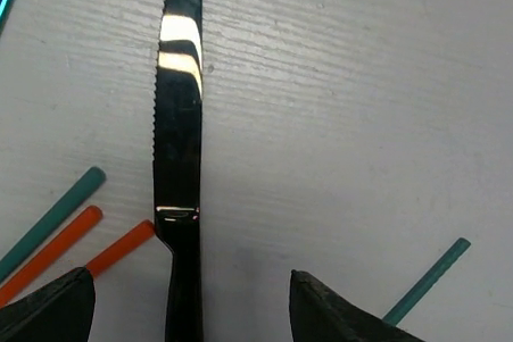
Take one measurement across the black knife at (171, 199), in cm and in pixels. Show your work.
Physical span ≈ 1.8 cm
Edges: (155, 199), (199, 199)
Span in pixels = 199 - 155 = 44 px
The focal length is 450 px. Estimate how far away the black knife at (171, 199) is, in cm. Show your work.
Distance from the camera = focal length · physical span / span in pixels = 450 · 1.8 / 44 = 18.4 cm
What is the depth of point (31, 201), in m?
0.188
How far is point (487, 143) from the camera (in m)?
0.182
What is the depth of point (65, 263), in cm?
19.3
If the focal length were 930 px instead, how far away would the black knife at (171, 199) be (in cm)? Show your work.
Distance from the camera = focal length · physical span / span in pixels = 930 · 1.8 / 44 = 38.0 cm
